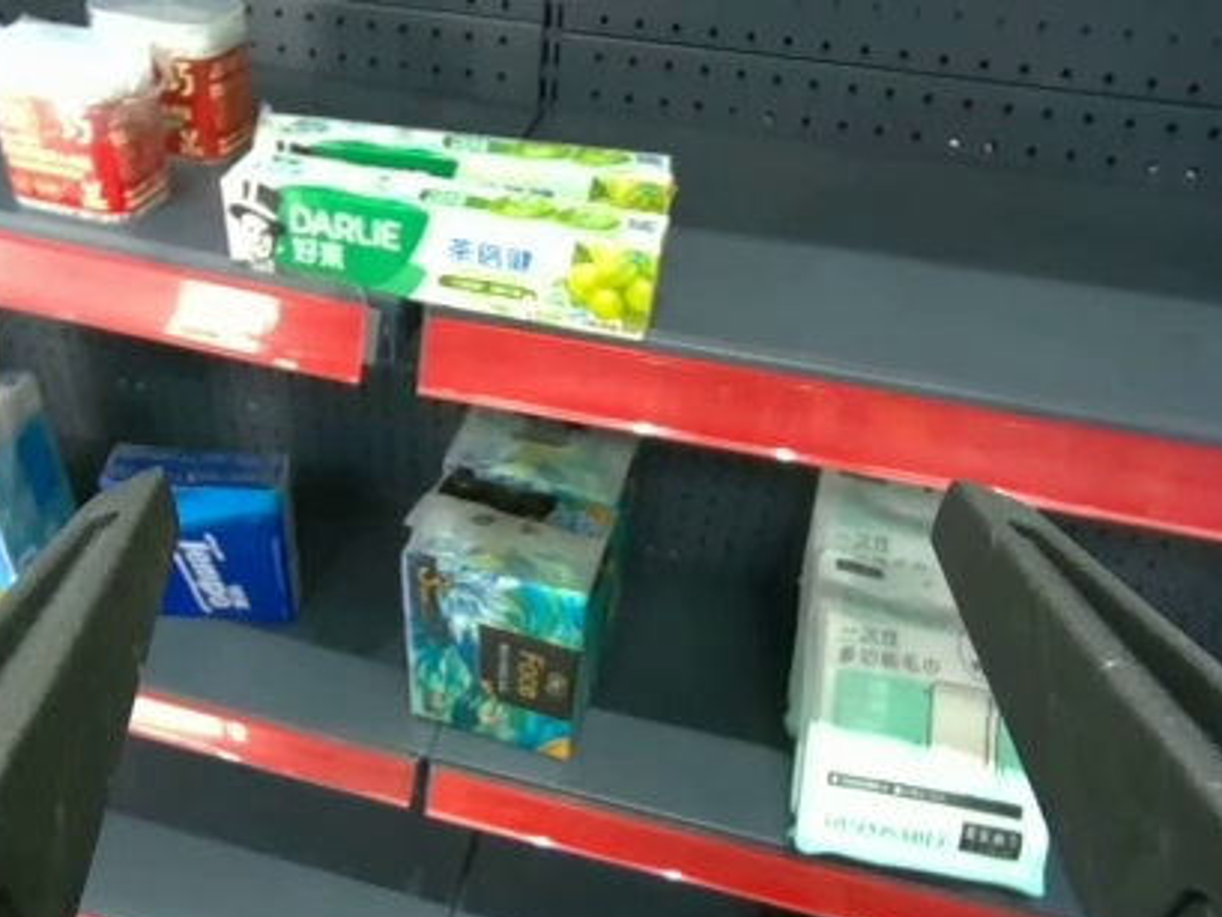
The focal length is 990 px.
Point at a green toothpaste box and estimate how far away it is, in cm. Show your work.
Position in the image: (461, 243)
Edges: (224, 203), (657, 279)
Apparent size = √((657 - 224)² + (279 - 203)²) = 440 px
Real size ≈ 21.9 cm
Depth = focal length × real size / apparent size = 990 × 21.9 / 440 = 49.3 cm
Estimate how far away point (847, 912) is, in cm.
71.5
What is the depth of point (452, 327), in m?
0.499
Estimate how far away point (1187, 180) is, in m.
0.634
